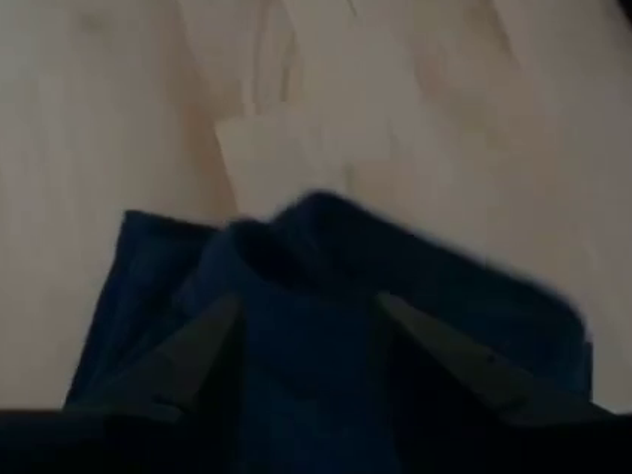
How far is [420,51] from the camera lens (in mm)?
225

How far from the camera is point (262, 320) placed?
0.546ft

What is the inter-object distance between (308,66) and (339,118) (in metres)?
0.029

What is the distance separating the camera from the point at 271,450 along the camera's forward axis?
16.6 centimetres

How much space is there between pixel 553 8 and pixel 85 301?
0.250 meters

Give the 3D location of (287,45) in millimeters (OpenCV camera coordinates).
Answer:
(-13, -88, 220)

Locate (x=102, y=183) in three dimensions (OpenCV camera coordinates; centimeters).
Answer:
(-9.3, -2.3, 20.2)

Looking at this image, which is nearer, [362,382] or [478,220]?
[362,382]

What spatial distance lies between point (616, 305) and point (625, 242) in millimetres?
28

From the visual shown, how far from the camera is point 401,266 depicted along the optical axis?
0.605 feet

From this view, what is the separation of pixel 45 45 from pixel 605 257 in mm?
266

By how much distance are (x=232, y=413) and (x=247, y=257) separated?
9.0 centimetres

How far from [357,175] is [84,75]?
131mm

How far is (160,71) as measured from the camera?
213 millimetres

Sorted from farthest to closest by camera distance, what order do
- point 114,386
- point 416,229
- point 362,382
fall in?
point 416,229, point 362,382, point 114,386

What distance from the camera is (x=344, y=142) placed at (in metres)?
0.215

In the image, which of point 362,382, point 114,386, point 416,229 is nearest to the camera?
point 114,386

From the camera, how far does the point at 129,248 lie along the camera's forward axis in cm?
19.7

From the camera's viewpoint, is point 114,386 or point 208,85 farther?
point 208,85

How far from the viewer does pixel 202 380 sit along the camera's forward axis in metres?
0.065

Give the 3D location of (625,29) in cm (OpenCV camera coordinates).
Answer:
(14.3, -9.7, 23.5)

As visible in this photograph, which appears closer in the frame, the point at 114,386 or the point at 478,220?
the point at 114,386

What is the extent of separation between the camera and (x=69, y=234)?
19.8cm
